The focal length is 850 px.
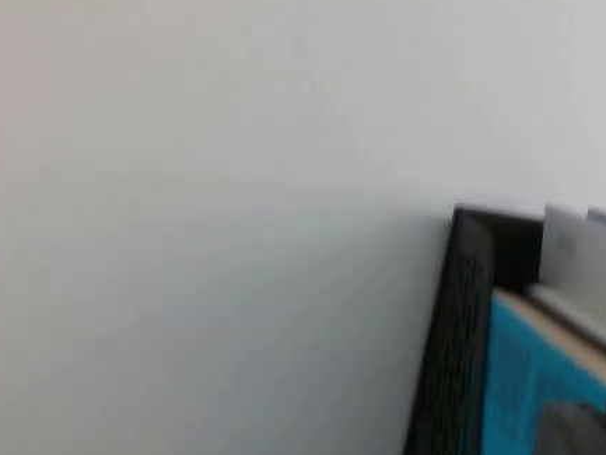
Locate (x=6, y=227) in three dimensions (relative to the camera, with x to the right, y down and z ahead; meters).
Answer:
(-0.190, 0.000, 0.541)

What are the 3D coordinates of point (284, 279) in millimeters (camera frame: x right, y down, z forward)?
(-12, 35, 570)

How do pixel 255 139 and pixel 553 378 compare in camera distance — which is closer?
pixel 553 378

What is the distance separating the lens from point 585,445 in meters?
0.098

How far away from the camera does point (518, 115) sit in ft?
1.890

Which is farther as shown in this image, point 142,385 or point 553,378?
point 142,385

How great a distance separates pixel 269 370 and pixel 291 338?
0.088 feet

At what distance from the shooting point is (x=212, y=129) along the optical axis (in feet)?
1.806

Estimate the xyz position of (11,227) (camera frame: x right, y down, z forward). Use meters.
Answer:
(-0.186, 0.000, 0.542)

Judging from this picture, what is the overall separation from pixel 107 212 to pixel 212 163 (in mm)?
75

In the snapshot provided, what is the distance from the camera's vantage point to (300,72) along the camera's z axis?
21.80 inches

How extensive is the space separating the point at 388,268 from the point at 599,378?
0.754ft

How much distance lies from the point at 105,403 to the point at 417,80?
29.8 centimetres

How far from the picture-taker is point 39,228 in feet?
1.785

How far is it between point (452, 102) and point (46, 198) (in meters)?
0.272

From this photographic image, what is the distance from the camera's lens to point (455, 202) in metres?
0.576

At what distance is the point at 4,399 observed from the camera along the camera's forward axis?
0.554 meters

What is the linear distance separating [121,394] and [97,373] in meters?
0.021

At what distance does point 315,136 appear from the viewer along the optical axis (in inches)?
22.06

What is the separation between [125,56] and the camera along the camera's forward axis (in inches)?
21.15
